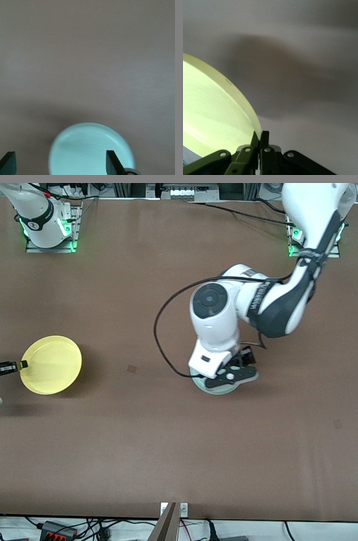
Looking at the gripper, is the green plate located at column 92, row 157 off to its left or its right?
Right

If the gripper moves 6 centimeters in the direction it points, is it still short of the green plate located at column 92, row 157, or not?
Yes

